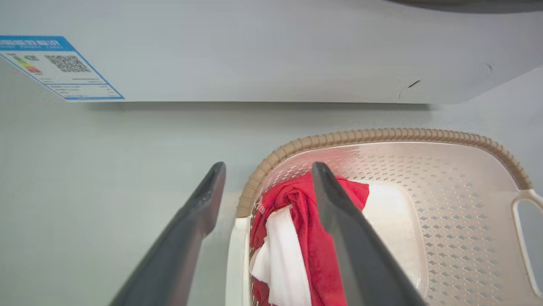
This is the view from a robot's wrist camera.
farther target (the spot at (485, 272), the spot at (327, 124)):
spot at (327, 124)
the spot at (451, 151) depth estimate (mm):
219
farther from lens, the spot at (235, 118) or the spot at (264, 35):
spot at (235, 118)
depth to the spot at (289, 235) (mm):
187
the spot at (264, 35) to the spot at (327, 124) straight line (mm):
198
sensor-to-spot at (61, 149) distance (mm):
258
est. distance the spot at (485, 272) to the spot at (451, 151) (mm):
148
